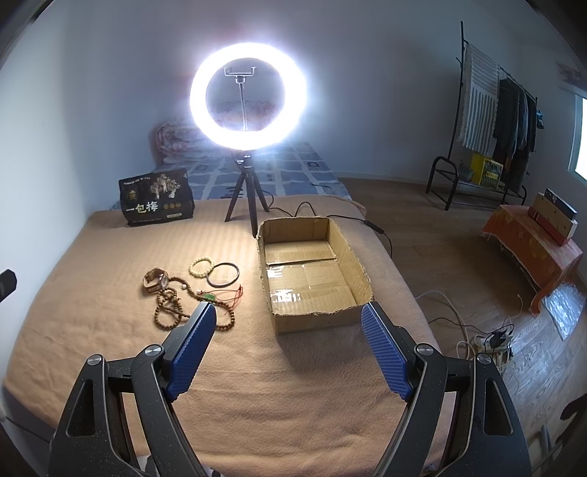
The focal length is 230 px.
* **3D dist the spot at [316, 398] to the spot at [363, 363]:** 9.4 cm
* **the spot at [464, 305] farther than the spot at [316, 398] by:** 49.8 cm
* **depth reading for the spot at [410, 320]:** 37.0 cm
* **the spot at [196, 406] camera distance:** 23.9 cm
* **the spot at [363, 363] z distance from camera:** 30.3 cm
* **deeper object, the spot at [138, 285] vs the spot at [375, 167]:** the spot at [375, 167]
